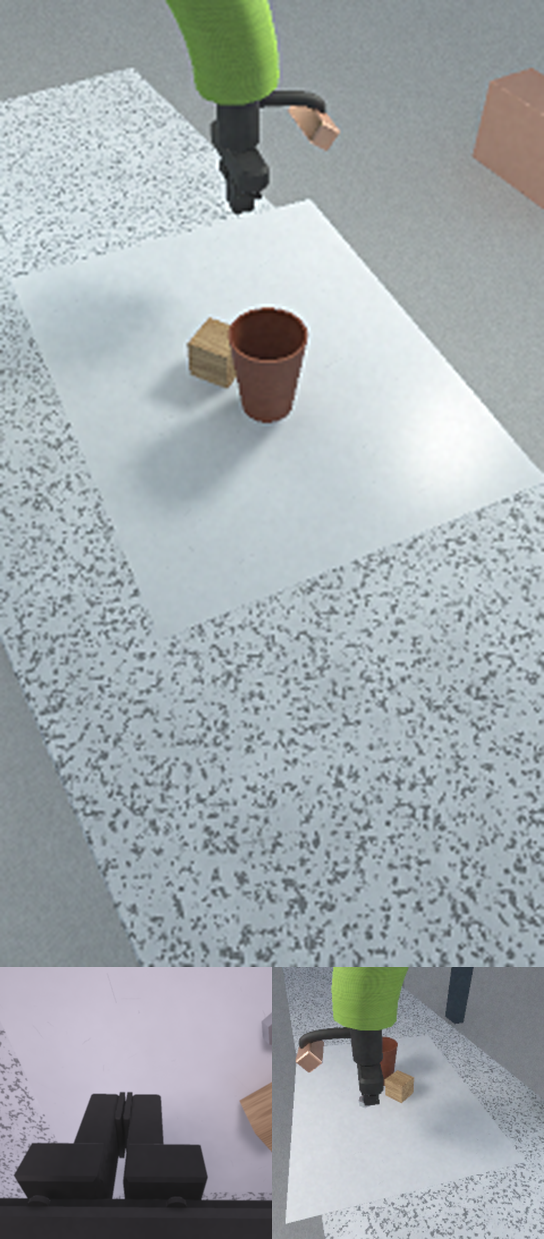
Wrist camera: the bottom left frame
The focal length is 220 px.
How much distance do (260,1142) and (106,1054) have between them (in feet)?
0.660

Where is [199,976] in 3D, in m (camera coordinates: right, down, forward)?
(0.046, -0.091, 0.149)

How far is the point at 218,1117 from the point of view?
231mm

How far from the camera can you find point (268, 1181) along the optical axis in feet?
0.970

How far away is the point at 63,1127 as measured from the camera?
260 mm

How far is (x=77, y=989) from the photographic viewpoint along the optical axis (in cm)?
16.4

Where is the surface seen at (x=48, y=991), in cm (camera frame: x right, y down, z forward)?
(-6.6, -8.5, 16.7)

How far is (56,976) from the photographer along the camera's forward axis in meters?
0.160

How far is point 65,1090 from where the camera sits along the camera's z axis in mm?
226

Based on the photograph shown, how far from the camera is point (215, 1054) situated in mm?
186

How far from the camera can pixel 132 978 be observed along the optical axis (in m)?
0.155

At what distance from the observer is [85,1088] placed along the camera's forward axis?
222mm

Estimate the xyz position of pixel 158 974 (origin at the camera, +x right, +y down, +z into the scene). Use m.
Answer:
(0.017, -0.092, 0.151)
